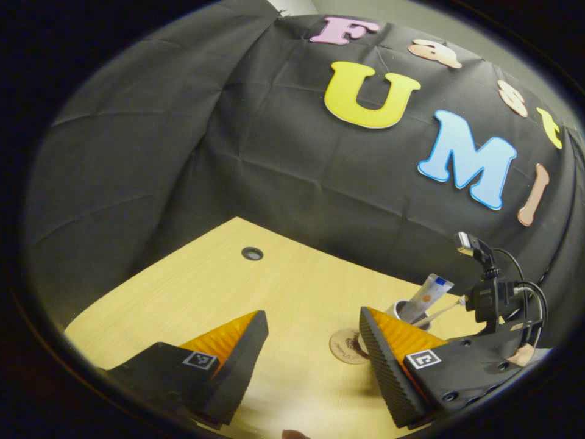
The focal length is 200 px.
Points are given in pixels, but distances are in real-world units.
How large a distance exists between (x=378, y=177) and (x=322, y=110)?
1.158 feet

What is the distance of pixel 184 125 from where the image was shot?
66.7cm

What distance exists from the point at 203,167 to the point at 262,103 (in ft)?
1.416

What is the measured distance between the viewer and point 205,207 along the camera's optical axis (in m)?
0.900

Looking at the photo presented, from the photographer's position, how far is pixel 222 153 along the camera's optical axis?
0.795 m

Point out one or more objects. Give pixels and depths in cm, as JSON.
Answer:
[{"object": "desk", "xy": [284, 286], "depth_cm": 44.2}]

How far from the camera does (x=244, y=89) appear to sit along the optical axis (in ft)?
2.231

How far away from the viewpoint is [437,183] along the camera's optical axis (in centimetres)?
56.6

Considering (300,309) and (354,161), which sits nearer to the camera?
(300,309)

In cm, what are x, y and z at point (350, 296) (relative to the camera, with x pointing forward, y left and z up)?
(45.5, -14.7, -22.8)

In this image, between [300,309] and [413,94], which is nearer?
[300,309]

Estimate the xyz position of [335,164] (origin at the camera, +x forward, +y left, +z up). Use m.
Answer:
(0.669, -0.152, 0.226)

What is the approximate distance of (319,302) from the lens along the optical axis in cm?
41.4

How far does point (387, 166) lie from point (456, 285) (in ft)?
2.188

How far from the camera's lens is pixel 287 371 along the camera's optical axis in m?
0.228

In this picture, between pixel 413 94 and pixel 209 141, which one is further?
pixel 209 141

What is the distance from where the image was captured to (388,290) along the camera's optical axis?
507mm

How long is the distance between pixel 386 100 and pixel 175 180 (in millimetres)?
970
